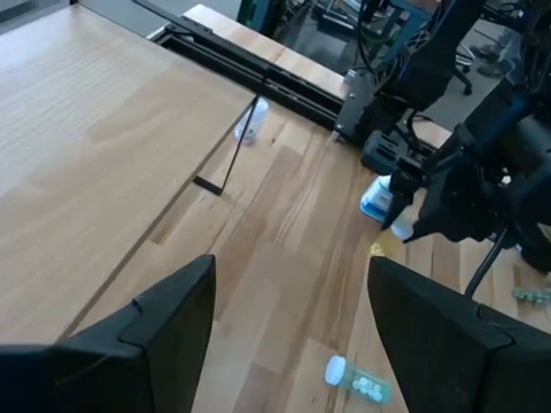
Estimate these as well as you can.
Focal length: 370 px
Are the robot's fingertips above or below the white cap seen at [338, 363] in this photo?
Above.

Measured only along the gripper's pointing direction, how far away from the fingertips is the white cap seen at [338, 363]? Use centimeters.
Roughly 19.0 cm.

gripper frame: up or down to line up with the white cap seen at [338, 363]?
Down.

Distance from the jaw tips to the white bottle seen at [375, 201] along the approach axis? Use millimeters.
Roughly 378 mm.

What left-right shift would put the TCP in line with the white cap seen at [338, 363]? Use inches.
Right 2.4 in.

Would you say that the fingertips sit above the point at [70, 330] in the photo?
Yes.

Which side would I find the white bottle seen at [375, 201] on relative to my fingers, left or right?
Right.

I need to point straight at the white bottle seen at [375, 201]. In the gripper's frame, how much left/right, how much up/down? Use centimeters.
Right 13.7 cm and down 10.5 cm.

